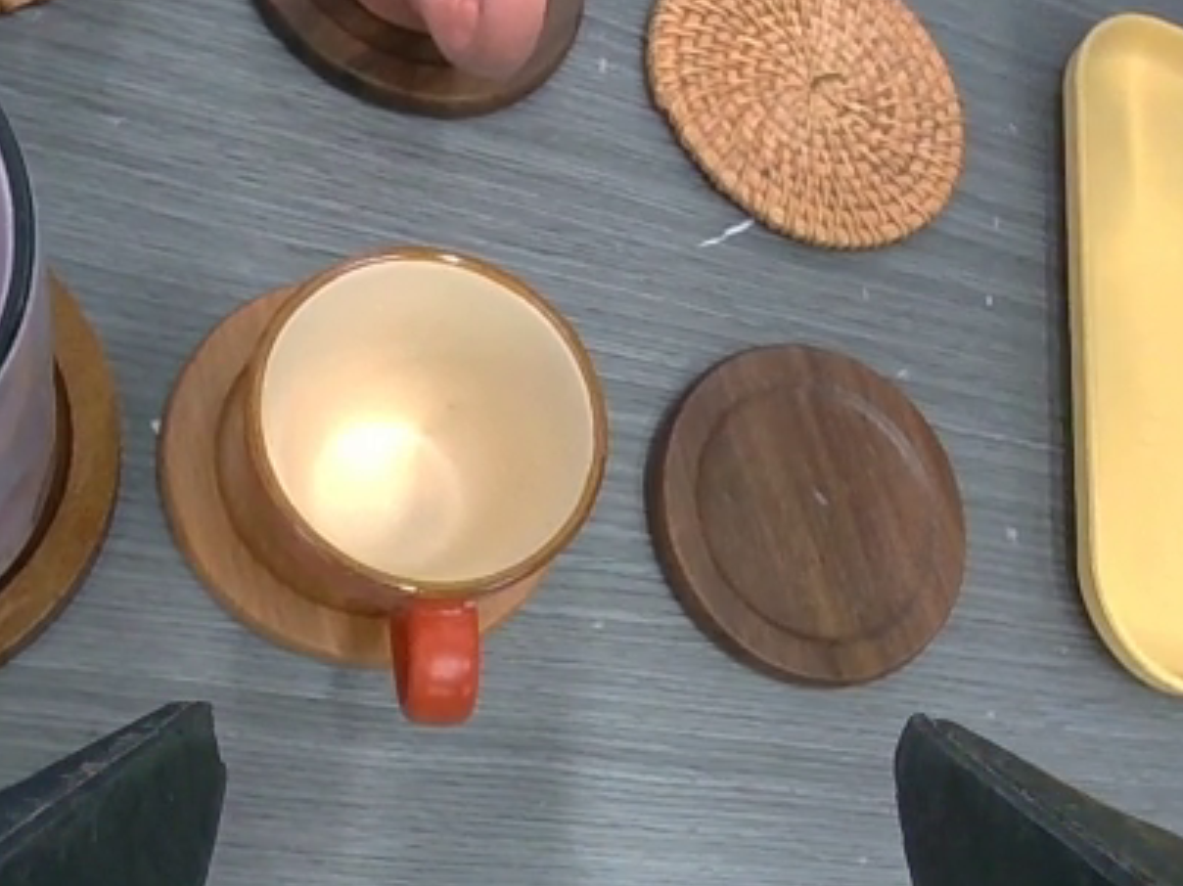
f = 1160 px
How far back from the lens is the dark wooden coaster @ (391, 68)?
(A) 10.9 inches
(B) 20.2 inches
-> (A) 10.9 inches
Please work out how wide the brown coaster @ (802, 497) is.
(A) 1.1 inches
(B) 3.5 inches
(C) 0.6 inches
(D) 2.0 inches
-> (B) 3.5 inches
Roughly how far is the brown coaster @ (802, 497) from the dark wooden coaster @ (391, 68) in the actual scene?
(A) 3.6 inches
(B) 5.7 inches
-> (B) 5.7 inches
